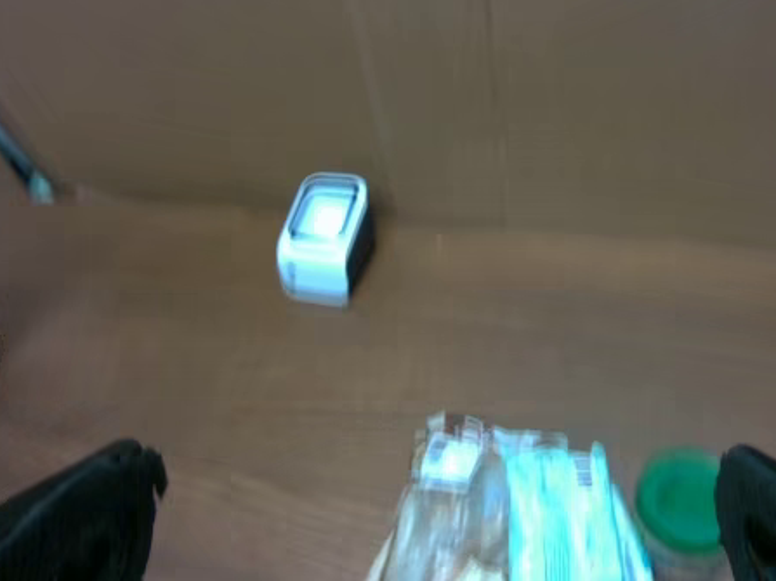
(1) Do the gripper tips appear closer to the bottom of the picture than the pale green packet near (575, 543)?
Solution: no
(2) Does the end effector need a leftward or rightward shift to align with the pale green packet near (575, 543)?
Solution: right
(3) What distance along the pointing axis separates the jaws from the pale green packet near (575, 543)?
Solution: 19.2 cm
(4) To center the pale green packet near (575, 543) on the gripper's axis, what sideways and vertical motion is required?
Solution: 8.4 cm to the right; 25.2 cm down
